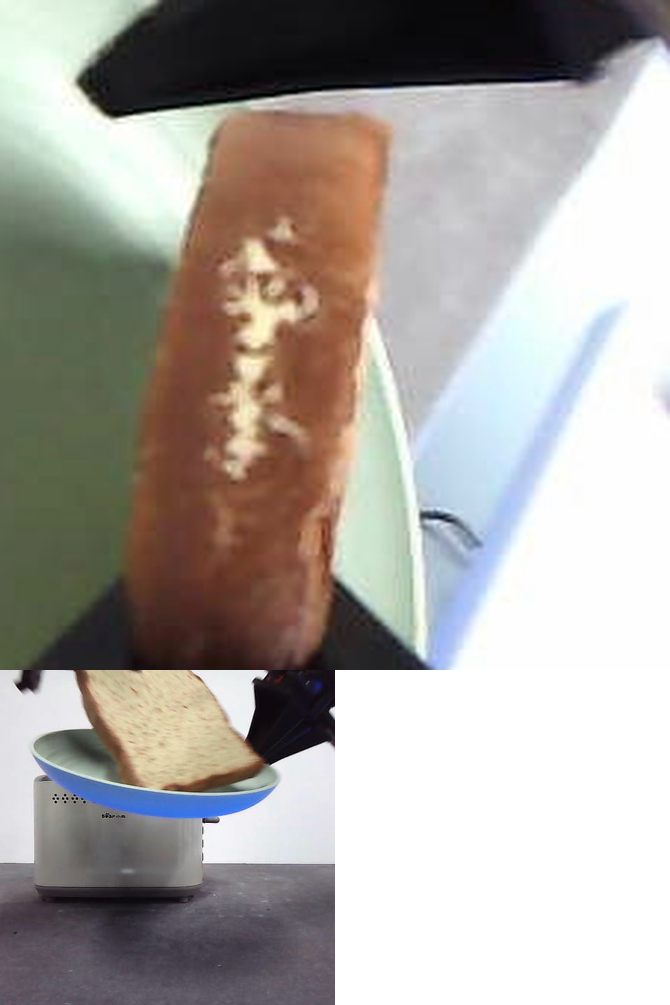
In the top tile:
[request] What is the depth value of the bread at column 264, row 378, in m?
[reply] 0.099 metres.
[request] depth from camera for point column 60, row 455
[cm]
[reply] 22.3 centimetres.
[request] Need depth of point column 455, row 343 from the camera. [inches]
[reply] 19.3 inches.
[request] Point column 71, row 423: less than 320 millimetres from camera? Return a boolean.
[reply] True
